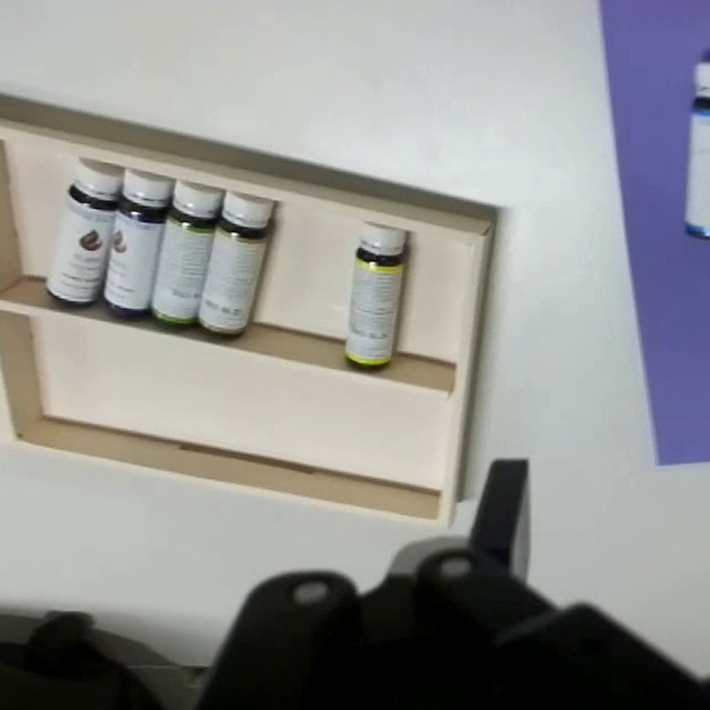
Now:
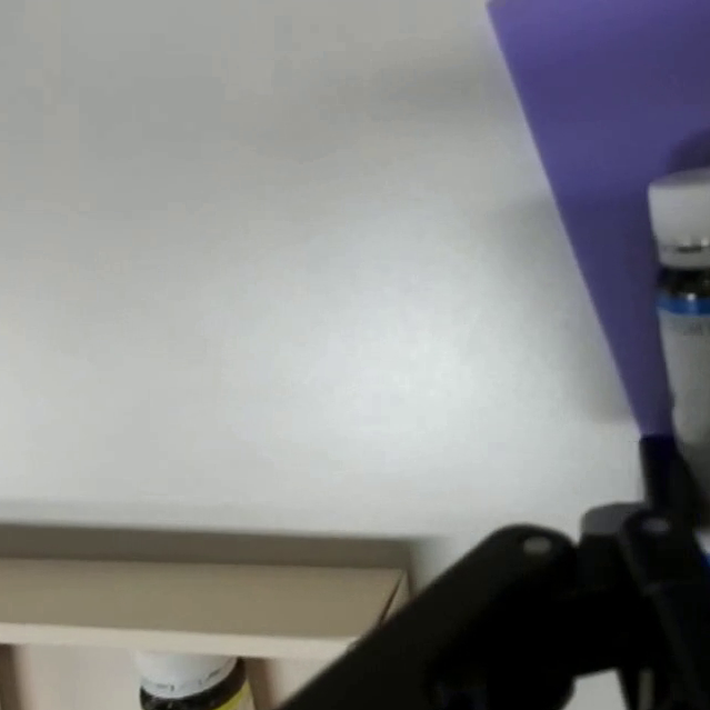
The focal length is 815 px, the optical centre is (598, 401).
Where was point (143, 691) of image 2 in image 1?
[360, 249]
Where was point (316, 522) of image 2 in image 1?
[455, 188]
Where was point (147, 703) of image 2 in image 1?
[361, 255]
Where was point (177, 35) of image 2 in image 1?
out of view
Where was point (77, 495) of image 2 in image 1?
[339, 151]
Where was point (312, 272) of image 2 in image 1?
[491, 63]
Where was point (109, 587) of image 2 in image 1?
[351, 197]
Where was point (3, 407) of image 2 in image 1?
[319, 97]
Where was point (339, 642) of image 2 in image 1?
[468, 234]
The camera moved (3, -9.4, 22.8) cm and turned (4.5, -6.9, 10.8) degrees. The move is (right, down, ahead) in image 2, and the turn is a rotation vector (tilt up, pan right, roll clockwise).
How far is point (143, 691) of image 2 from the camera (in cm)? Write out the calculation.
Match in image 1: (360, 249)
Lens distortion: small
With the camera's turn undone = (360, 249) rotated by (-4.5, 6.9, -10.8) degrees = (447, 354)
Disparity in y = 354 − 691 = -337 px
Pixels from centre = 354 − 401 = -47 px
Depth = (focal length × move down − pixels from centre × move ahead) ÷ disparity = (815 × (-9.4) − (-47) × 22.8) ÷ (-337) = (-7661 − (-1071.6)) ÷ (-337) = -6589.4 ÷ (-337) = 19.6 cm
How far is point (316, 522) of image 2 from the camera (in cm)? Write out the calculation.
Match in image 1: (455, 188)
Lens distortion: small
With the camera's turn undone = (455, 188) rotated by (-4.5, 6.9, -10.8) degrees = (525, 278)
Disparity in y = 278 − 522 = -244 px
Pixels from centre = 278 − 401 = -123 px
Depth = (focal length × move down − pixels from centre × move ahead) ÷ disparity = (815 × (-9.4) − (-123) × 22.8) ÷ (-244) = (-7661 − (-2804.4)) ÷ (-244) = -4856.6 ÷ (-244) = 19.9 cm
